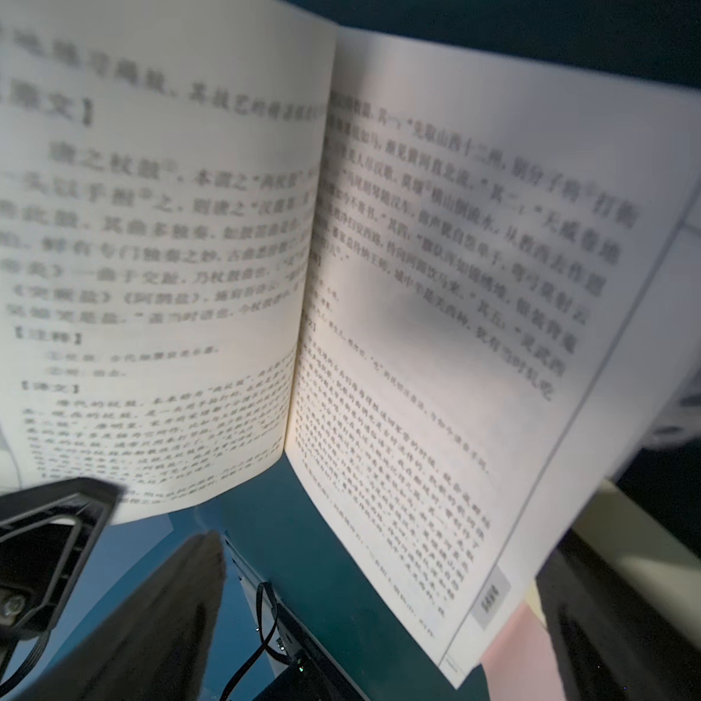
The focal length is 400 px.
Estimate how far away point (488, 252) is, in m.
0.089
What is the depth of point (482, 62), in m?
0.082
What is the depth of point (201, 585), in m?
0.083
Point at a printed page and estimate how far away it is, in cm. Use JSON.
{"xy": [555, 219], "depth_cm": 7.9}
